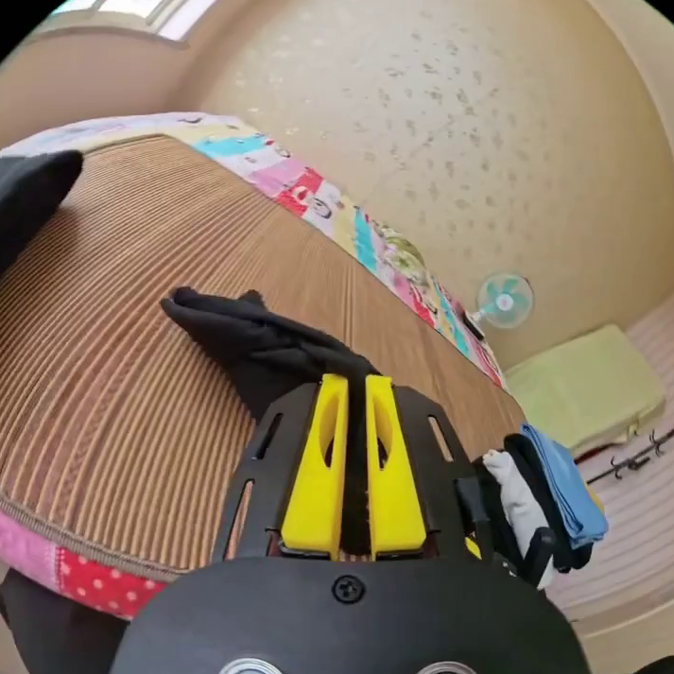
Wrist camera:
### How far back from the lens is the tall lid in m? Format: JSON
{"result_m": null}

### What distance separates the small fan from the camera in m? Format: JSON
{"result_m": 1.38}

